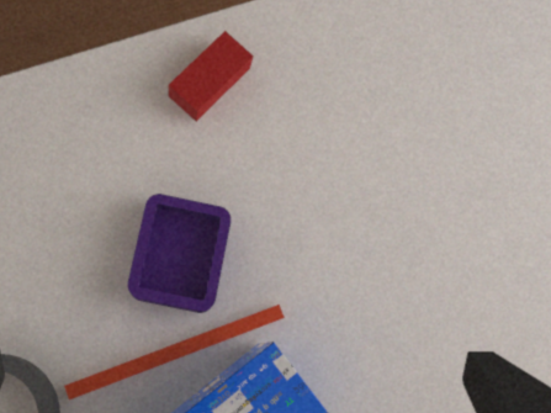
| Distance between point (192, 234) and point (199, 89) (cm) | 12.2 centimetres |
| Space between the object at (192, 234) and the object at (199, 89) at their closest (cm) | 7.6 centimetres |
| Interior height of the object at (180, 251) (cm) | 1.7 centimetres |
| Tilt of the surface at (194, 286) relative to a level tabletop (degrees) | 0 deg |
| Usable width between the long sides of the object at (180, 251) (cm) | 5.3 centimetres |
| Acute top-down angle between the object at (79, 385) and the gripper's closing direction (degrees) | 21 deg |
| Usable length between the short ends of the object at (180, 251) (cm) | 6.9 centimetres |
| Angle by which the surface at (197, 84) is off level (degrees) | 0 deg |
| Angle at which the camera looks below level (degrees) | 73 deg |
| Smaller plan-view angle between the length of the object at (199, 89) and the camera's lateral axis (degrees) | 48 deg |
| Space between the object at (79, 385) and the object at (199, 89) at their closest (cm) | 17.2 centimetres |
